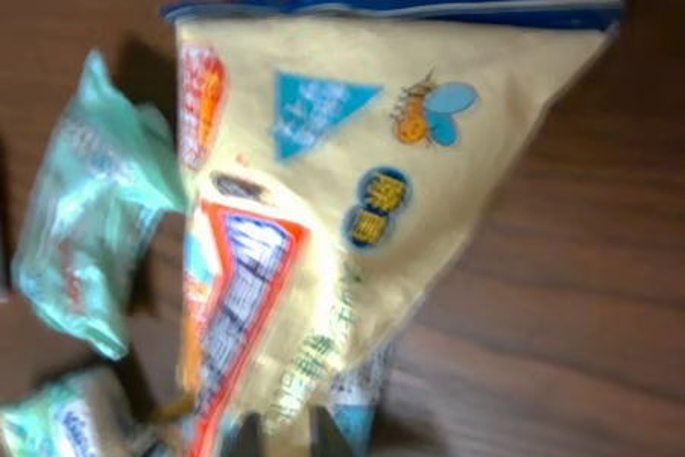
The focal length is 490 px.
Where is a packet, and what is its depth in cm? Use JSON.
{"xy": [108, 182], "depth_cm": 18.4}
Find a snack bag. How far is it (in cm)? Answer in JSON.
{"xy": [359, 120], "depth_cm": 12.0}
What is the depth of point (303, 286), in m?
0.127
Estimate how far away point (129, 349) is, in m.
0.245
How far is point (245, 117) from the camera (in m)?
0.135
